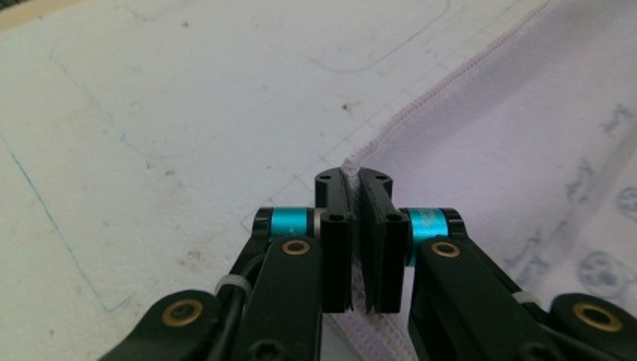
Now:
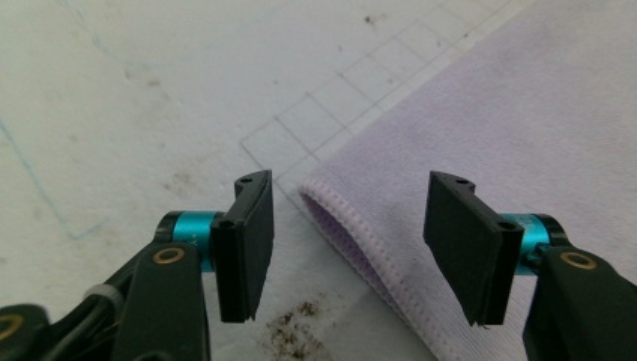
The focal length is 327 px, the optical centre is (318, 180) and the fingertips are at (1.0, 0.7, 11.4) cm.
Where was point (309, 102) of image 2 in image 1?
[297, 184]
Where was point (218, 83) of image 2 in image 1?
[222, 170]
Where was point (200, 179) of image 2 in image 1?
[209, 256]
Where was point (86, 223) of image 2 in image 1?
[117, 297]
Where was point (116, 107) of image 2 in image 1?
[140, 195]
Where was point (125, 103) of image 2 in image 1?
[147, 191]
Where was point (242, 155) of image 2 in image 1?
[243, 233]
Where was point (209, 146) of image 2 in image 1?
[216, 226]
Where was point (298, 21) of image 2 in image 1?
[287, 111]
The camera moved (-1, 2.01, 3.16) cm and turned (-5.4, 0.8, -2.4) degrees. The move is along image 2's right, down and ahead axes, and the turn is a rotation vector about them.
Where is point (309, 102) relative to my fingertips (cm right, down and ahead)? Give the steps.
Same point in image 1: (297, 184)
Lens distortion: small
Without the rotation = (297, 184) rotated by (5.4, -0.8, 2.4) degrees = (293, 152)
Disparity in y = 152 - 102 = 50 px
Pixels from centre = 152 - 180 = -28 px
Depth = (focal length * move down - pixels from centre * move ahead) / disparity = (327 * 2.01 - (-28) * 3.16) / 50 = (657.27 - (-88.48)) / 50 = 745.75 / 50 = 14.9 cm
Right of the camera = (x - centre x) * depth / focal length = (309 - 318) * 14.9 / 327 = -0.4 cm
Down from the camera = (y - centre y) * depth / focal length = (102 - 180) * 14.9 / 327 = -3.6 cm
Offset = (right, down, depth) - fingertips = (-0.4, -3.6, 14.9) - (1.0, 0.7, 11.4) = (-1.4, -4.3, 3.5) cm
Between the fingers? no
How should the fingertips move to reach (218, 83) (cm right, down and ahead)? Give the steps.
Same point in image 1: (222, 170)
Lens distortion: small
Without the rotation = (222, 170) rotated by (5.4, -0.8, 2.4) degrees = (217, 135)
Disparity in y = 135 - 83 = 52 px
Pixels from centre = 135 - 180 = -45 px
Depth = (focal length * move down - pixels from centre * move ahead) / disparity = (327 * 2.01 - (-45) * 3.16) / 52 = (657.27 - (-142.2)) / 52 = 799.47 / 52 = 15.4 cm
Right of the camera = (x - centre x) * depth / focal length = (218 - 318) * 15.4 / 327 = -4.7 cm
Down from the camera = (y - centre y) * depth / focal length = (83 - 180) * 15.4 / 327 = -4.6 cm
Offset = (right, down, depth) - fingertips = (-4.7, -4.6, 15.4) - (1.0, 0.7, 11.4) = (-5.7, -5.3, 4.0) cm
Between the fingers? no
